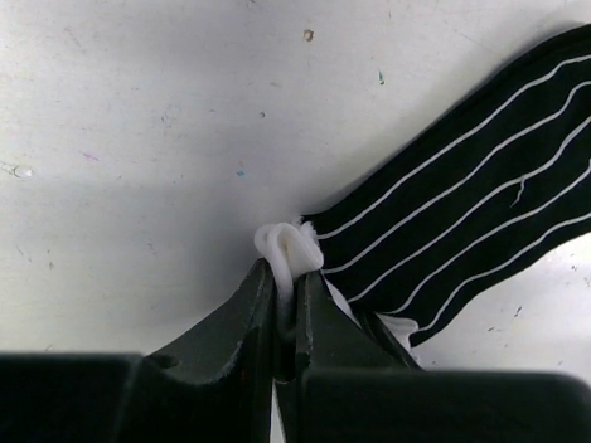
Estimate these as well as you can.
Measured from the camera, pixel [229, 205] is 13.9cm away.
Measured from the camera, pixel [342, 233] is 15.5cm away.
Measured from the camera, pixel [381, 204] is 15.5cm away.
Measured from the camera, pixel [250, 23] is 11.6cm away.
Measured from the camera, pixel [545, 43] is 14.9cm away.
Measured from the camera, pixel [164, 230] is 13.6cm away.
